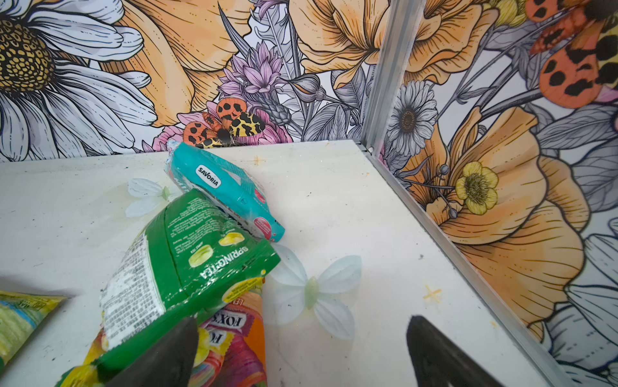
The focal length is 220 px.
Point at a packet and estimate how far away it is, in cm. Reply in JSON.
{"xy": [196, 168], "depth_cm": 18.3}
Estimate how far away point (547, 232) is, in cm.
22.4
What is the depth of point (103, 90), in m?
0.33
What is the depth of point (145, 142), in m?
0.40
